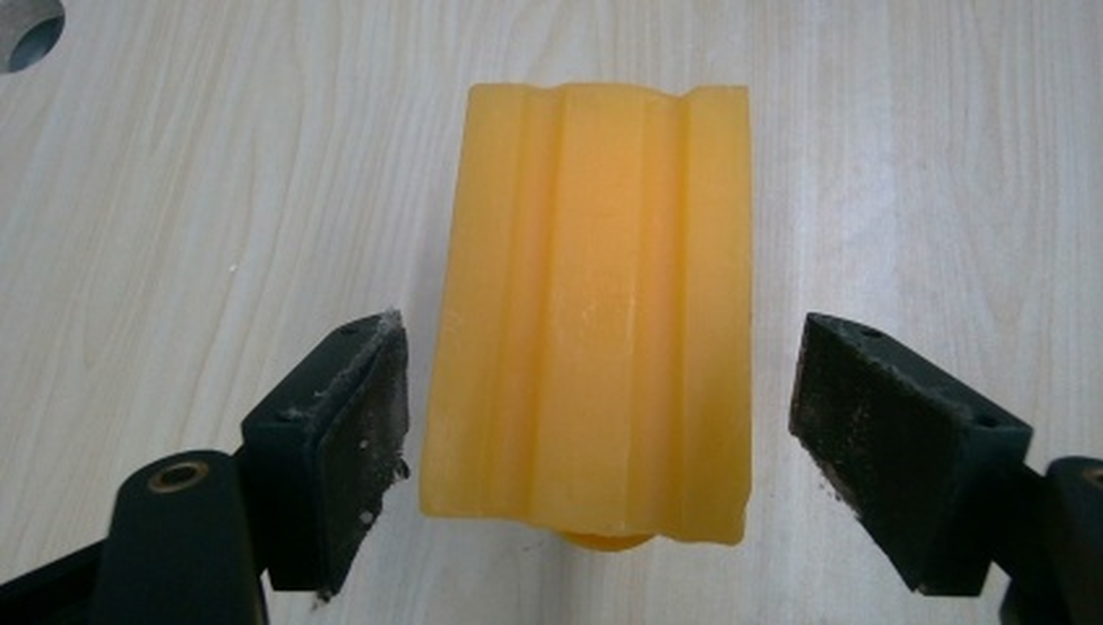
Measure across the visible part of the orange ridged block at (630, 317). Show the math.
Real size: about 6.9 cm
Edge pixels: (440, 317), (750, 317)
Apparent size = 750 - 440 = 310 px
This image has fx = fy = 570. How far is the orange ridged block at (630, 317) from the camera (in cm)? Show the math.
Distance from the camera = focal length * real size / apparent size = 570 * 6.9 / 310 = 12.7 cm
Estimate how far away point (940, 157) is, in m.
0.218
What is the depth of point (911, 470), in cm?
7.2
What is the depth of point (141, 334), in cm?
23.3
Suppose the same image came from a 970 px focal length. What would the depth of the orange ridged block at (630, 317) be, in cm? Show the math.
Distance from the camera = focal length * real size / apparent size = 970 * 6.9 / 310 = 21.6 cm
